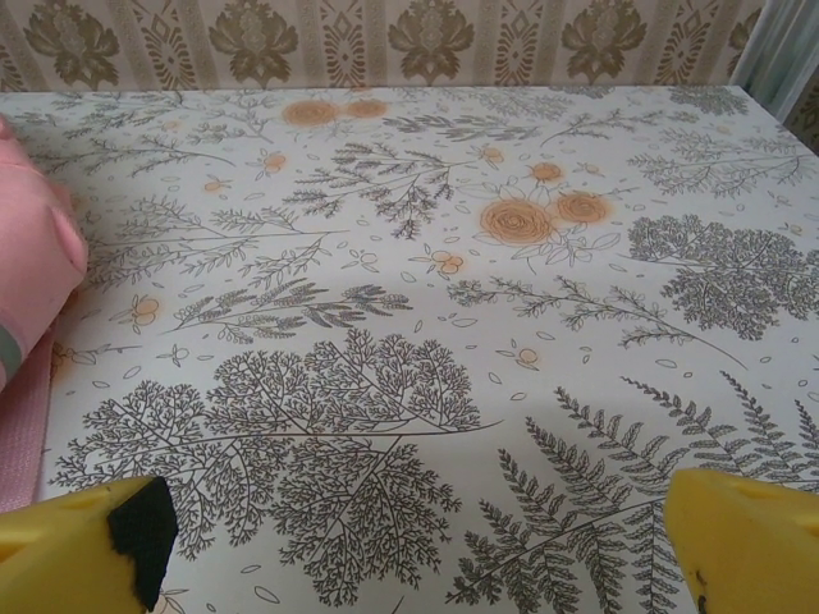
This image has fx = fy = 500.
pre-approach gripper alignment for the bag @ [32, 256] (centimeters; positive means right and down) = (-14.6, -0.9)
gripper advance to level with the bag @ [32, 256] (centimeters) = 11.1
